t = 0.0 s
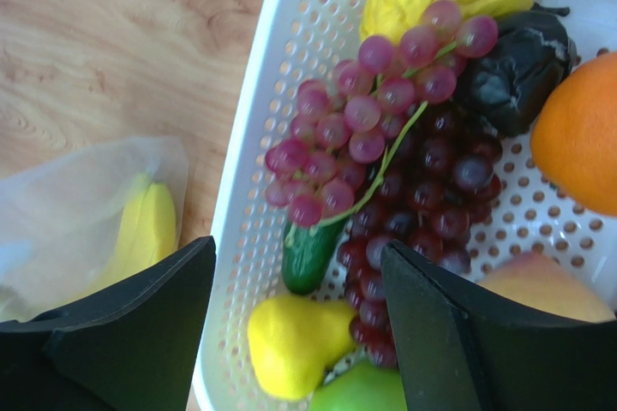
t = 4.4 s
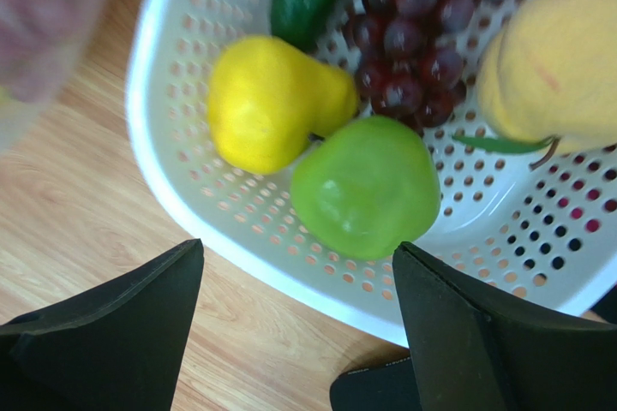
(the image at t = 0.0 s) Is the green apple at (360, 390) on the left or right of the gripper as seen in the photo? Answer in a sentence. With respect to the fingers, the green apple at (360, 390) is located on the right.
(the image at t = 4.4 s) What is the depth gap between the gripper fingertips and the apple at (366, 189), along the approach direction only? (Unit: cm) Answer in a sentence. Looking down the gripper's axis, the fingertips are behind the apple at (366, 189) by 3.4 cm.
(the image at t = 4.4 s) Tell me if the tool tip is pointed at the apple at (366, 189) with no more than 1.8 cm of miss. no
